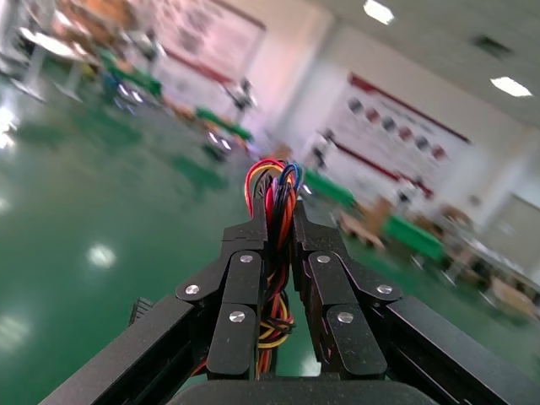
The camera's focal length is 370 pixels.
Q: distance the spot at pixel <425, 142> and the spot at pixel <444, 98>
I need it in feet.
A: 2.6 feet
Q: How far away from the viewer does the spot at pixel <413, 171> sit? I need it in feet.
A: 21.9 feet
Q: Distance of the spot at pixel <450, 98> relative to the spot at pixel <361, 146>? I need it in feet.
A: 5.6 feet
Q: Assess if the spot at pixel <425, 142> is at a larger distance from the camera than the spot at pixel <368, 229>. Answer yes or no.
A: yes
Q: Find the distance between the spot at pixel <413, 171> and the spot at pixel <368, 229>. I need it in feet.
A: 6.2 feet
Q: Please tell me the depth of the spot at pixel <361, 146> as seen from the camera. I need it in feet.
A: 21.9 feet
Q: How far is the spot at pixel <450, 98> from me, looking through this camera? I need it in feet.
A: 21.4 feet
Q: What's the depth to the spot at pixel <537, 204>? I need it in feet.
A: 21.0 feet
